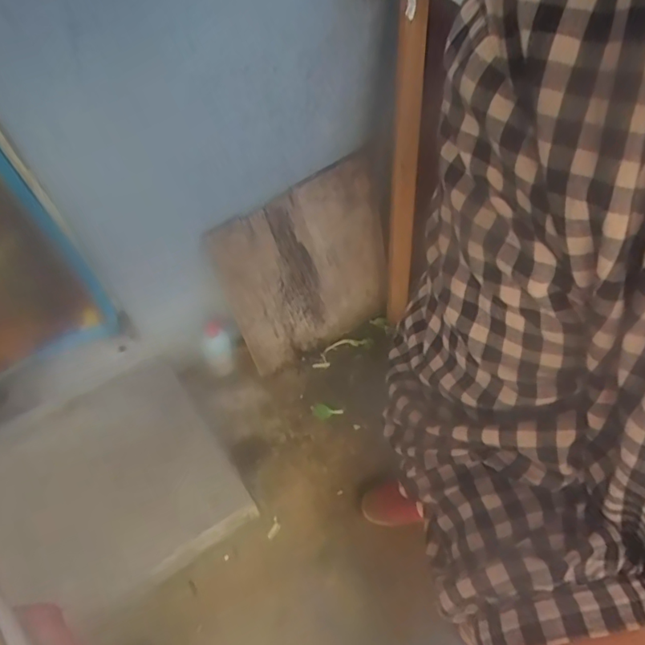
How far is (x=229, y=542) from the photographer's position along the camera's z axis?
1.084 meters

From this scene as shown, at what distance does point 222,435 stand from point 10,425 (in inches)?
16.64

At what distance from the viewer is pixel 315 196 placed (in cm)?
108.2

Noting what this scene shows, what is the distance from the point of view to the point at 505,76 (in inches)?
6.85

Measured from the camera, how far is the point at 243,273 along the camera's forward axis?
1.096 metres

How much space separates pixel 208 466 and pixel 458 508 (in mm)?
980

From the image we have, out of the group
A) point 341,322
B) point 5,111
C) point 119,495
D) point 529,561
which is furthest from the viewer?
point 341,322

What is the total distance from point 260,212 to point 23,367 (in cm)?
60.2

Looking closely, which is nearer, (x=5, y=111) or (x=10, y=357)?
(x=5, y=111)

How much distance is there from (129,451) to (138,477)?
5.8 cm

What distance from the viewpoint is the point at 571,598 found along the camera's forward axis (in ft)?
0.682

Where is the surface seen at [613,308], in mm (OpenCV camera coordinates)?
(97, -5, 174)

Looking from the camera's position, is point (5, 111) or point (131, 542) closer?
point (5, 111)

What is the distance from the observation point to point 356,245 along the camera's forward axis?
4.053ft

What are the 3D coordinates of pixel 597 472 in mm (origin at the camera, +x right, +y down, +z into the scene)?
(121, 66, 230)

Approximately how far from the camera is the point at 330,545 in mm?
1116

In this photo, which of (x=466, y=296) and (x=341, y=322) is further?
(x=341, y=322)

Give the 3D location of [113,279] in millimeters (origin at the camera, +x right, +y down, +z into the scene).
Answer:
(-375, -77, 936)

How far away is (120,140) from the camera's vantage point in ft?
2.087

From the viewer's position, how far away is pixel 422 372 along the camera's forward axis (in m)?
0.278

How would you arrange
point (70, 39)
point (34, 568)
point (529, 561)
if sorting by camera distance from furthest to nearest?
point (34, 568), point (70, 39), point (529, 561)

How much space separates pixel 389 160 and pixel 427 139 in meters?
0.141

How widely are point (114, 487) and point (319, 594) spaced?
1.546 feet
